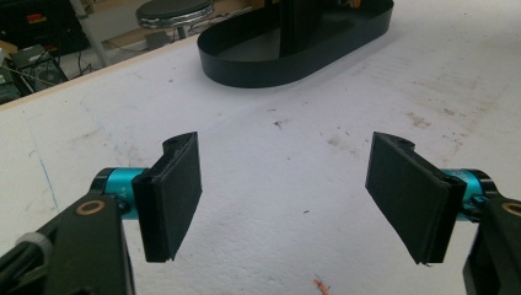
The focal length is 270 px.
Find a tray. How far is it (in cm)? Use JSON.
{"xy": [246, 76], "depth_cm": 27.4}
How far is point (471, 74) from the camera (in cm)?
26.6
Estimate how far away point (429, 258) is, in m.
0.07
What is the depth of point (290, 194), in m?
0.18
